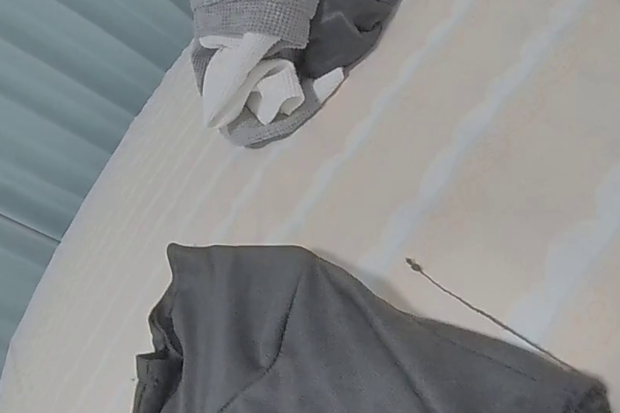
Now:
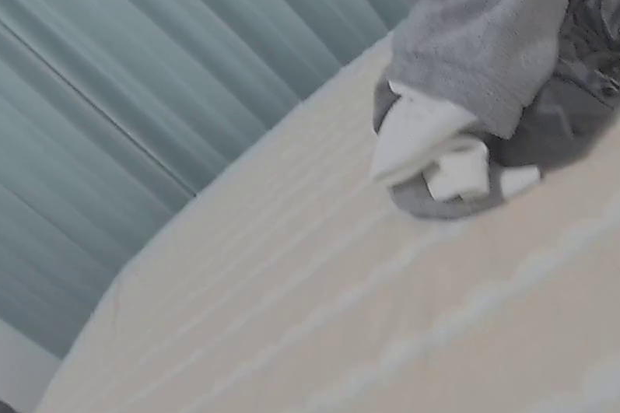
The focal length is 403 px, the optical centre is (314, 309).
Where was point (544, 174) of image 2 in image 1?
[347, 71]
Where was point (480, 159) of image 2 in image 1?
[290, 74]
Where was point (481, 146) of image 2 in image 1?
[287, 64]
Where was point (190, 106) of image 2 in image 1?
[31, 155]
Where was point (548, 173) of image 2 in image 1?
[350, 69]
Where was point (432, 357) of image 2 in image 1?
[297, 233]
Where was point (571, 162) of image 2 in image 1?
[366, 55]
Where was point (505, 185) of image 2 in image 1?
[318, 91]
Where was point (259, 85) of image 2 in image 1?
[94, 116]
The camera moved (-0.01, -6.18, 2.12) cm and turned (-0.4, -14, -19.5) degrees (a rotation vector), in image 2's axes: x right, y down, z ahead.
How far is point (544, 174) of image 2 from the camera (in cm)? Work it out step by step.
Match in image 1: (347, 71)
Lens distortion: too large to triangulate
Estimated depth ≈ 22.6 cm
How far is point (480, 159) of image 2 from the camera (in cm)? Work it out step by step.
Match in image 1: (290, 74)
Lens distortion: too large to triangulate
Estimated depth ≈ 22.7 cm
